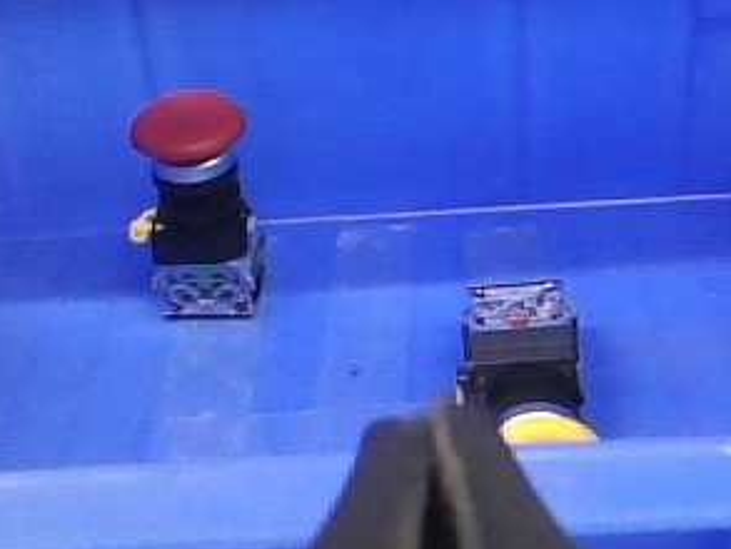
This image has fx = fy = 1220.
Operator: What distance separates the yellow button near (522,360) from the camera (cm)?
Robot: Roughly 35.6 centimeters.
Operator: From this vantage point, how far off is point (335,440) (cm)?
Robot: Roughly 37.4 centimeters.
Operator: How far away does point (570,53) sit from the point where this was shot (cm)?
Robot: Roughly 42.0 centimeters.
